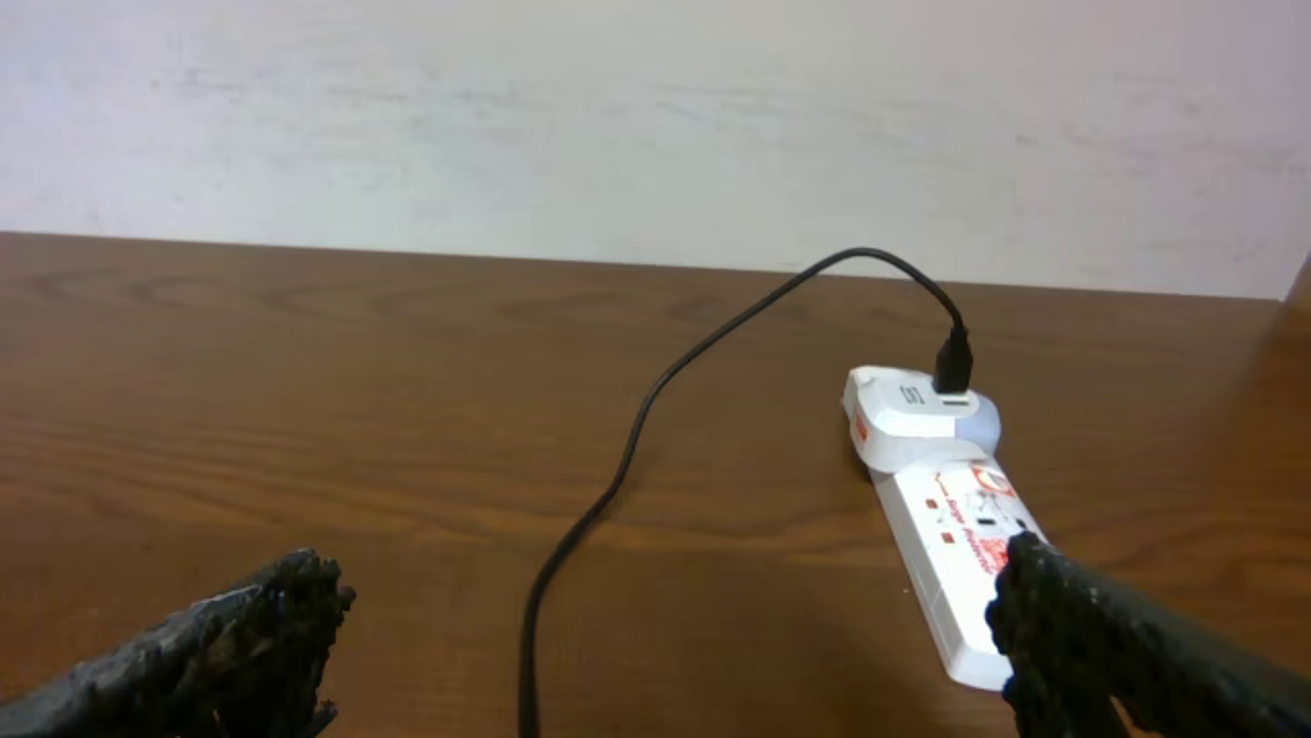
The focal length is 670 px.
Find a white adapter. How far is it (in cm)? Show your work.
Pixel: (926, 433)
Edge pixels: (898, 541), (1015, 493)
Size in pixels = √((1015 - 898)² + (541 - 493)²) = 126 px
Actual size ≈ 6.3 cm
Distance from the camera = focal length × actual size / size in pixels = 670 × 6.3 / 126 = 33.5 cm
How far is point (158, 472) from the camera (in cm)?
35.3
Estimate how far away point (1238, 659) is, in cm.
6.6
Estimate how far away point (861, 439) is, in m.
0.351
